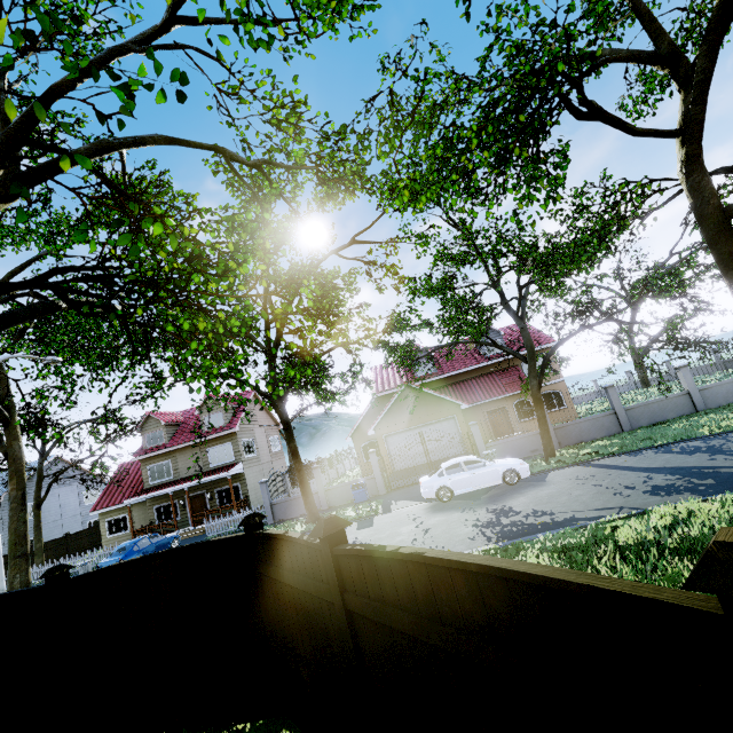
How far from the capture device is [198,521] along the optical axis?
2659 cm

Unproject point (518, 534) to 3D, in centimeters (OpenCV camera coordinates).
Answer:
(393, 434, 948)

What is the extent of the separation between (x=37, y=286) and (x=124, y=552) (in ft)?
61.5

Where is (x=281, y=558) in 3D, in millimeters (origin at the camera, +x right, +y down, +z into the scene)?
(-1024, 2302, 4398)

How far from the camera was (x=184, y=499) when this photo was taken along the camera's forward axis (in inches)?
1060

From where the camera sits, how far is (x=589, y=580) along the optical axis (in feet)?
5.10

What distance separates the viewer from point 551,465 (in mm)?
15914

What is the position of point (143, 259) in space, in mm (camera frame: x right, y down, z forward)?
(-3438, -1653, 5656)

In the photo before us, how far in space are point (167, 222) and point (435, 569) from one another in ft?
11.5

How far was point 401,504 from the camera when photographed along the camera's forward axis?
16.9 m

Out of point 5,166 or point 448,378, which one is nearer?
point 5,166

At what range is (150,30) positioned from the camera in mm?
6887

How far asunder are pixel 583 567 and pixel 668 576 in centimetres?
140

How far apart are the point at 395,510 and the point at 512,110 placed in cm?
1469

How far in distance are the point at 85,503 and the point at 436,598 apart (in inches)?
1896

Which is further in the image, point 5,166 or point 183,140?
point 183,140

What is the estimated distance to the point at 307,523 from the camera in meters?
17.9

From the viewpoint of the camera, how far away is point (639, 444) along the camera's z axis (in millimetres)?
15273

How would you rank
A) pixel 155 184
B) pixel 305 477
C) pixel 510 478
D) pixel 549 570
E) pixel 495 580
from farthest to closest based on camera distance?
pixel 155 184 → pixel 305 477 → pixel 510 478 → pixel 495 580 → pixel 549 570

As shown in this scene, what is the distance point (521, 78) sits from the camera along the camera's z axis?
6691mm

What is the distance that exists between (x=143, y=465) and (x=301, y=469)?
16.7 metres

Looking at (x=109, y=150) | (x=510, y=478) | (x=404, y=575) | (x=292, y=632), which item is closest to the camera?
(x=404, y=575)

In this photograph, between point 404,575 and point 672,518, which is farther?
point 672,518
